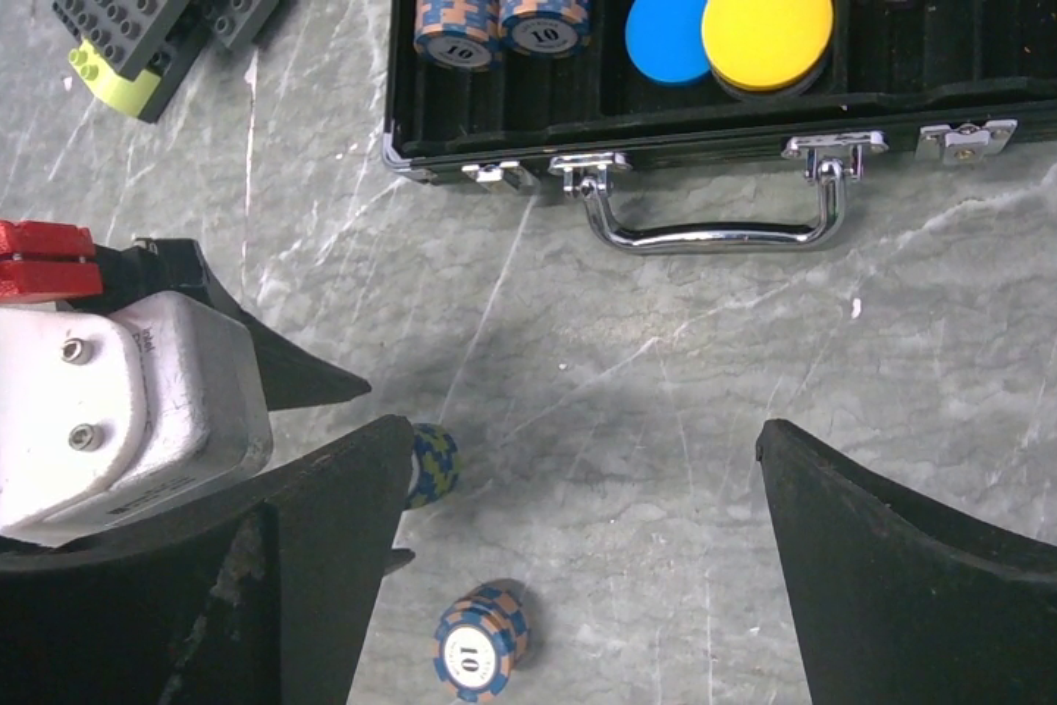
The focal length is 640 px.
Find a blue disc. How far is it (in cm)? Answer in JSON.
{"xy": [676, 33], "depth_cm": 26.7}
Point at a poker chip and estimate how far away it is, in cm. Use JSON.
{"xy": [558, 40], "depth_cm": 27.7}
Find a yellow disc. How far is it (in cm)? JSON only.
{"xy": [767, 35], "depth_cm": 24.7}
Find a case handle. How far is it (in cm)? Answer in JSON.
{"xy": [831, 153], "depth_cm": 22.6}
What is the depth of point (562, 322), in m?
0.298
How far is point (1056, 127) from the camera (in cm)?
20.9
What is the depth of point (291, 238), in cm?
36.1
